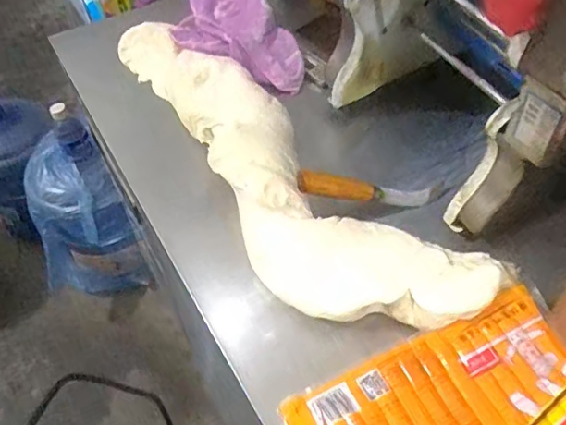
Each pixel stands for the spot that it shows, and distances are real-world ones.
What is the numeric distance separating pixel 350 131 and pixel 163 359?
38.85 inches

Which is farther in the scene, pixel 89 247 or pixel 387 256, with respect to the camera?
pixel 89 247

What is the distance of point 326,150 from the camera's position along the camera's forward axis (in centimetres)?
70.6

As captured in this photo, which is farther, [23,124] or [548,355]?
[23,124]

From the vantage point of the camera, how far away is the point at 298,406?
1.535 feet

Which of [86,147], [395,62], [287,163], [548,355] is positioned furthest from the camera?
[86,147]

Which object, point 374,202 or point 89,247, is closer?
point 374,202

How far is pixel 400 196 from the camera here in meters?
0.629

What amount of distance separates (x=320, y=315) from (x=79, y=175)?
789 mm

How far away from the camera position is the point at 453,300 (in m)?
0.524

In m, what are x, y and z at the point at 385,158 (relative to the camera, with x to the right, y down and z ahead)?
(0.131, -0.069, 0.697)

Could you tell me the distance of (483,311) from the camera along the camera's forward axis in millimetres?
524

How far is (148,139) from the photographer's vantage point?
96.1 cm

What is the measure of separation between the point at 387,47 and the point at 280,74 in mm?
159

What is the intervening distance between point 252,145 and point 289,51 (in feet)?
0.865

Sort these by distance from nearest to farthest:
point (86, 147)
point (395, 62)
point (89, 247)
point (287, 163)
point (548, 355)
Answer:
1. point (548, 355)
2. point (287, 163)
3. point (395, 62)
4. point (86, 147)
5. point (89, 247)

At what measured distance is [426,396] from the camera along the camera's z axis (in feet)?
1.567

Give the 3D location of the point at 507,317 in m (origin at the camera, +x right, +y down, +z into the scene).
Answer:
(0.214, 0.100, 0.521)

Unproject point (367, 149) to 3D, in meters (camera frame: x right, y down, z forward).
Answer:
(0.110, -0.082, 0.708)

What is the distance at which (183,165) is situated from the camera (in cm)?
96.9

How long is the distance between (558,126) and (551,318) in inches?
8.08

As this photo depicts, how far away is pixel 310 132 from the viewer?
729 millimetres

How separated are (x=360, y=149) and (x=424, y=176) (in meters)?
0.089
